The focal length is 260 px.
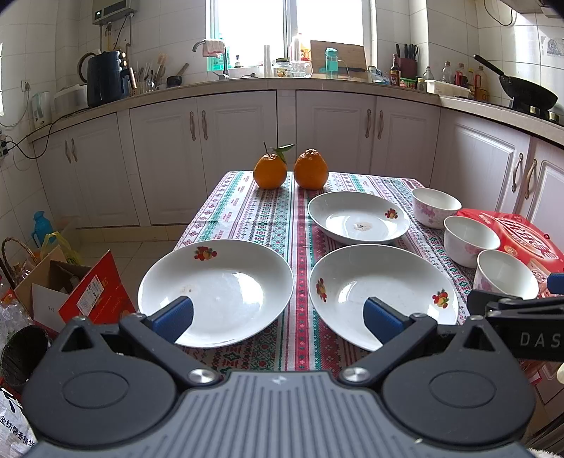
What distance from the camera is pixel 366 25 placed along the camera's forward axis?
1.269m

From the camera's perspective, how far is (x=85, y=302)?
0.623 metres

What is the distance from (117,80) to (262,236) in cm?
130.4

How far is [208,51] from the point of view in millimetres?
1168

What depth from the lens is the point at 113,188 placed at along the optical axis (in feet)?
4.175

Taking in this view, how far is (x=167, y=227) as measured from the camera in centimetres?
140.9

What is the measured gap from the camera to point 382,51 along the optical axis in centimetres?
130.8

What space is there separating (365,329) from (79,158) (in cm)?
164.2

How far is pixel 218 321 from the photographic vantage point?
278mm

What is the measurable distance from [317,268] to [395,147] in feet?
3.708

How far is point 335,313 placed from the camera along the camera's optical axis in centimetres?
28.1

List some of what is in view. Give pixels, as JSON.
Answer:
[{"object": "bin", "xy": [20, 348]}]

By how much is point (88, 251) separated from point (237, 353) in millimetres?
1622

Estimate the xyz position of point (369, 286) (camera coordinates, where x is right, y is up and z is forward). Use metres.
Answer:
(0.117, -0.066, 0.322)

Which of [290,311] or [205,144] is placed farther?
[205,144]

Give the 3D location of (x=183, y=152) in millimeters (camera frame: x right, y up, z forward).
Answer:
(-476, 413, 1194)

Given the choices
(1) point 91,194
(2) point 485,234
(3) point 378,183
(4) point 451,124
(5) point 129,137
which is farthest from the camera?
(1) point 91,194

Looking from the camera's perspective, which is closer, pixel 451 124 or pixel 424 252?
pixel 424 252
